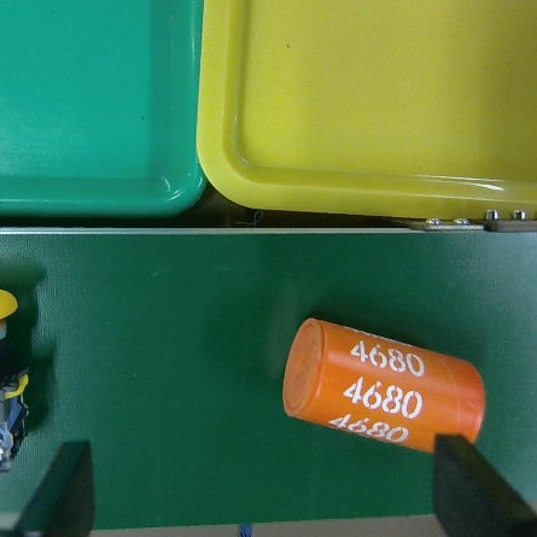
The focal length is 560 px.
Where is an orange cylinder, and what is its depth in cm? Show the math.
Location: (361, 383)
Endpoints: (288, 363), (483, 416)
Apparent span = √((483 − 288)² + (416 − 363)²) = 202 px
True span ≈ 8.8 cm
Depth = focal length × true span / apparent span = 560 × 8.8 / 202 = 24.4 cm
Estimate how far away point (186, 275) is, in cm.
26.7
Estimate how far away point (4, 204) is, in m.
0.300
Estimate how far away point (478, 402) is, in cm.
24.9
